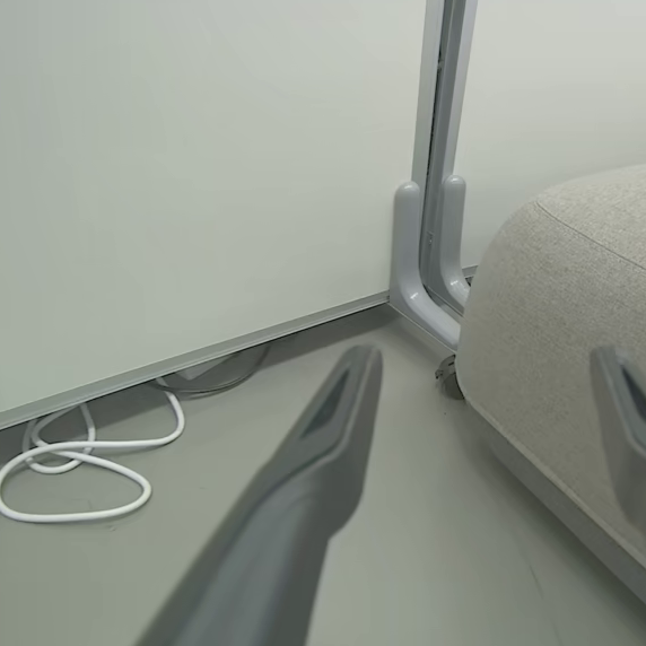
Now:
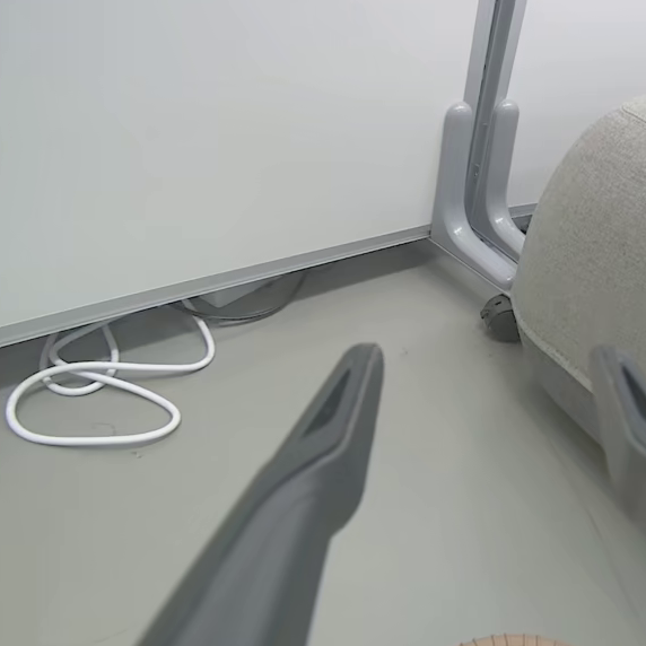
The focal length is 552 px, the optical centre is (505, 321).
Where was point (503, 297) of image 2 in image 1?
[454, 359]
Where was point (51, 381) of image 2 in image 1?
[33, 461]
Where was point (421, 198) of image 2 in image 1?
[378, 266]
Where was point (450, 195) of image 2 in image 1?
[404, 264]
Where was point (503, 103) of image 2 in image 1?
[450, 178]
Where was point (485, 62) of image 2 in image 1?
[429, 144]
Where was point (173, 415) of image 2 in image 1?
[144, 488]
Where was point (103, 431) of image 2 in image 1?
[80, 507]
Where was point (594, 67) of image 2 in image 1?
[536, 137]
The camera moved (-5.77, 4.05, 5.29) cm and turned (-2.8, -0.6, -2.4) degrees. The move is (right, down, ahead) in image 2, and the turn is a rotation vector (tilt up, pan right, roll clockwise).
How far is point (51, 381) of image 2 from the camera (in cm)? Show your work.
Match in image 1: (33, 461)
Lens distortion: too large to triangulate
Depth by eye ≈ 51.9 cm
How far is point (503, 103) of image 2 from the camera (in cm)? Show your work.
Match in image 1: (450, 178)
Lens distortion: small
Corrected for the turn = (450, 178) rotated by (2.8, 0.6, 2.4) degrees = (462, 147)
Parallax in y = 147 − 103 = 44 px
Pixels from centre = 147 − 321 = -174 px
Depth = (focal length × move down − pixels from centre × move ahead) / parallax = (552 × 4.05 − (-174) × 5.29) / 44 = (2235.6 − (-920.46)) / 44 = 3156.06 / 44 = 71.7 cm
